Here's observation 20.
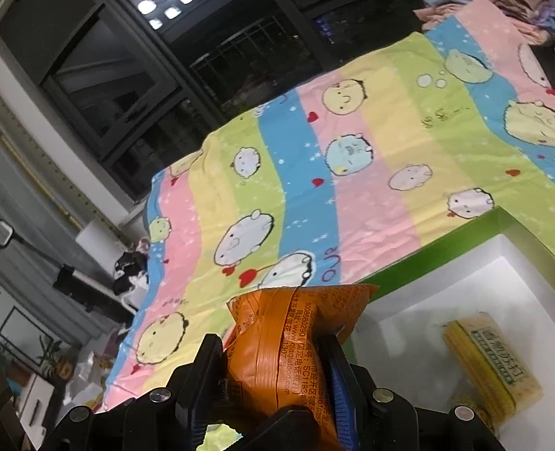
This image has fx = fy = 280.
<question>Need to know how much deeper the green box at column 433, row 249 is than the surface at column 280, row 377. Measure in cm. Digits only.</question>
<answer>16.0</answer>
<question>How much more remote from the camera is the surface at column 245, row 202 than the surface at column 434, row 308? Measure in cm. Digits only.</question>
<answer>44.1</answer>
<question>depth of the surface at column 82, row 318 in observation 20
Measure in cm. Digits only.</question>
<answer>172.5</answer>
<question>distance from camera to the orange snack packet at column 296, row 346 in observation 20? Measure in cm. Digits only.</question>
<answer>8.9</answer>
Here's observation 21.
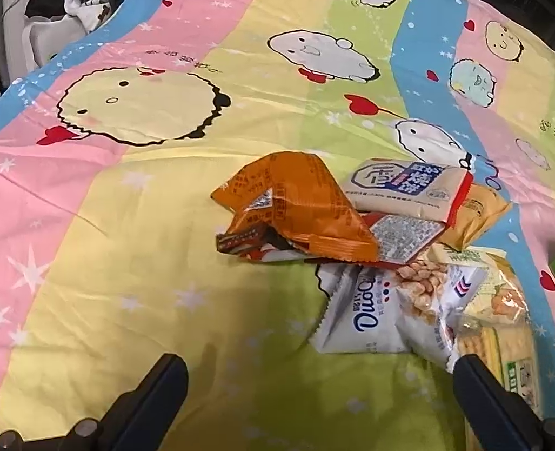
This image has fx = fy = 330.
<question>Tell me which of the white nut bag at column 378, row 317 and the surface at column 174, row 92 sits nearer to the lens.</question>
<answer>white nut bag at column 378, row 317</answer>
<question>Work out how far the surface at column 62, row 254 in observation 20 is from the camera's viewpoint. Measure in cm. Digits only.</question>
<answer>138.4</answer>
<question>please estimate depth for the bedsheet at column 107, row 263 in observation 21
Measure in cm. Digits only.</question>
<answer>15.9</answer>
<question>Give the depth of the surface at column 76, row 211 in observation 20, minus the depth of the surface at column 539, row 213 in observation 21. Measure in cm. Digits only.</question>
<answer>94.8</answer>
